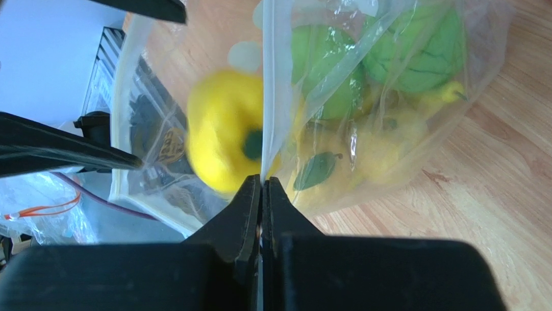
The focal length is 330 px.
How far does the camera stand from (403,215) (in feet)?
1.075

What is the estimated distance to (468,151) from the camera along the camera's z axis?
0.938 ft

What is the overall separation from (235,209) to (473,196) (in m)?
0.258

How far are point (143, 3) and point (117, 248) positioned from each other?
16.3 cm

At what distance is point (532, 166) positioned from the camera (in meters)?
0.260

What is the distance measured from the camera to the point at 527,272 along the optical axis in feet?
0.889

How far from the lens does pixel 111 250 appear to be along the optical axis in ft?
0.111

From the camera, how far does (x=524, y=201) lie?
266mm

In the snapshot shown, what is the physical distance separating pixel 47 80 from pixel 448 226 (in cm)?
78.7

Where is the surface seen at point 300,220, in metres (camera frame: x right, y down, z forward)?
(0.007, 0.018, 0.094)

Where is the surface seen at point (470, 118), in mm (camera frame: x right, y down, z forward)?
(163, -31, 282)

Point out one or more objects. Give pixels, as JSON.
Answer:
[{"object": "white zipper strip", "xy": [269, 54]}]

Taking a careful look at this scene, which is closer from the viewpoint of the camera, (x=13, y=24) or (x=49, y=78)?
(x=13, y=24)

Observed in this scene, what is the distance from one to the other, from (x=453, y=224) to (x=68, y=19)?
2.405 ft

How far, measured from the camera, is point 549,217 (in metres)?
0.258

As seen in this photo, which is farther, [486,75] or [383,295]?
[486,75]

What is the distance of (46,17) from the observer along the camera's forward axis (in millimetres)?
593

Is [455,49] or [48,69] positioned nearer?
[455,49]
